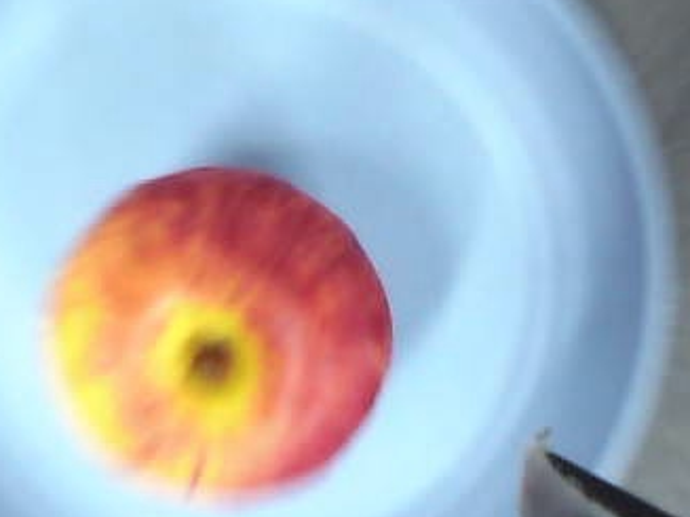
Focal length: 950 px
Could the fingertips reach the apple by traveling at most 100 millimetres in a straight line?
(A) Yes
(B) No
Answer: (A)
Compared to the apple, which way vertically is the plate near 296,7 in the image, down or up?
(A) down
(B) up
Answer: (B)
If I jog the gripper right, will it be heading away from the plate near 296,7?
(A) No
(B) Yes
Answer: (A)
